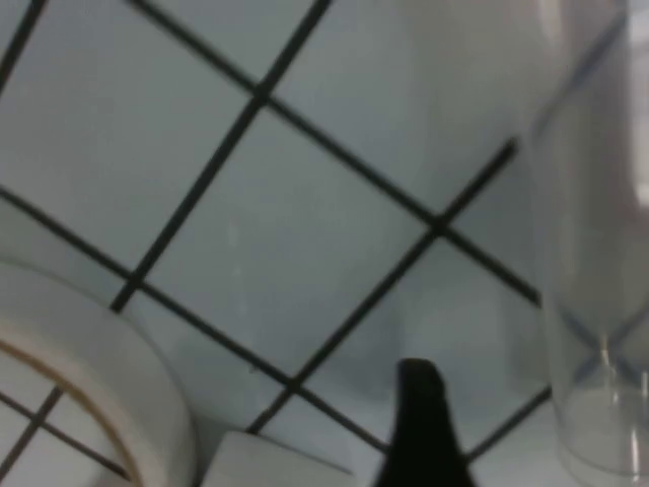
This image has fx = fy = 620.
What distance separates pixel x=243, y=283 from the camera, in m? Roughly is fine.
0.13 metres.

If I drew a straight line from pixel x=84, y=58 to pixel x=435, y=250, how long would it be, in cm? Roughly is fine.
8 centimetres.

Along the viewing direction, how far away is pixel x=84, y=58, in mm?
118 millimetres.

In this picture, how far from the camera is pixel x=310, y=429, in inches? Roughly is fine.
5 inches.

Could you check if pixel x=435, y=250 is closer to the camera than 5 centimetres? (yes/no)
No.

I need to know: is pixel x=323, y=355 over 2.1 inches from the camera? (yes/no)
Yes.

